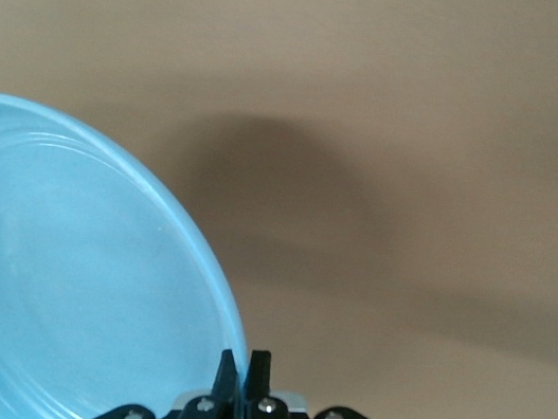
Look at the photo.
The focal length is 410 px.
(1) Distance, the plate seen at (63, 290) to the spot at (143, 172)?
Solution: roughly 0.094 metres
(2) Distance, the spot at (191, 242) to the spot at (246, 243)?
Solution: roughly 0.112 metres
(3) Distance, the spot at (538, 400) to the spot at (85, 79)?
Solution: roughly 0.321 metres
(4) Distance, the spot at (399, 168) to the spot at (379, 334)?
Solution: roughly 0.101 metres
(5) How do the spot at (246, 243) and the plate seen at (63, 290) compare, which is closer to the camera?
Solution: the plate seen at (63, 290)
(6) how about the spot at (399, 168), is it farther than 0.3 metres from the camera
(yes/no)
Solution: no
(7) Of the spot at (191, 242) and the spot at (379, 334), which lies nearer to the camera?
Solution: the spot at (191, 242)
